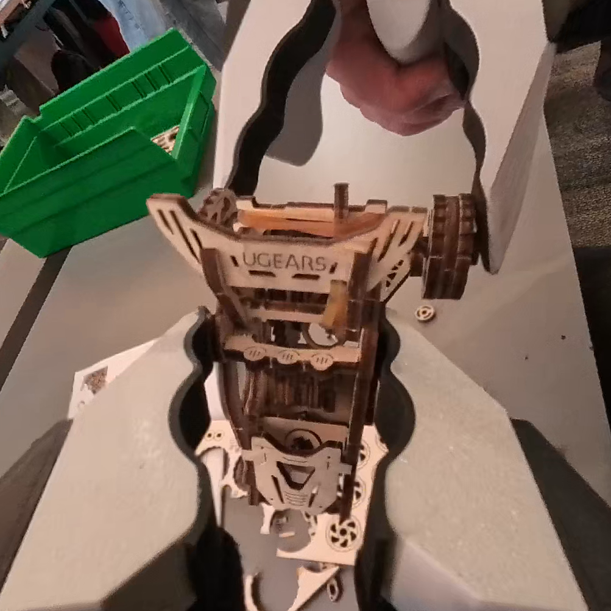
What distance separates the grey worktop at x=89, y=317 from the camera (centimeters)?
54.4 cm
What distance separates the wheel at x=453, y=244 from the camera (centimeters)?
14.4 cm
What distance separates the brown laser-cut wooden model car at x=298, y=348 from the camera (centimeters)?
12.6 cm
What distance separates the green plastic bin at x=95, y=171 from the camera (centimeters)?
56.0 cm
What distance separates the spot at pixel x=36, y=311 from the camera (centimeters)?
60.5 cm
